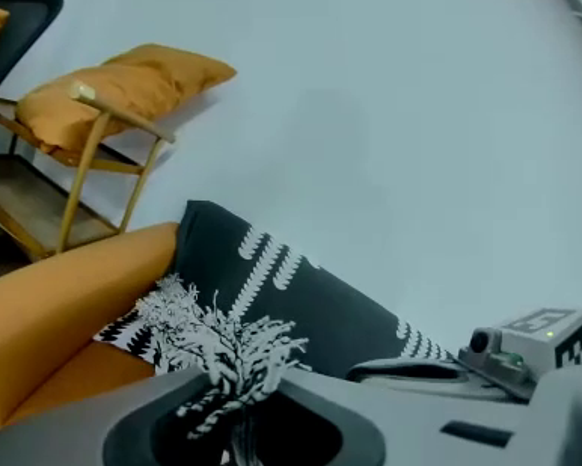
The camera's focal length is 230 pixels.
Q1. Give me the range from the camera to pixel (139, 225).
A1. around 65.3 centimetres

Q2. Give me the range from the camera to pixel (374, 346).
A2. around 68.5 centimetres

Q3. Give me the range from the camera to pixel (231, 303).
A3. around 60.9 centimetres

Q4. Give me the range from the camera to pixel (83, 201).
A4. around 59.2 centimetres

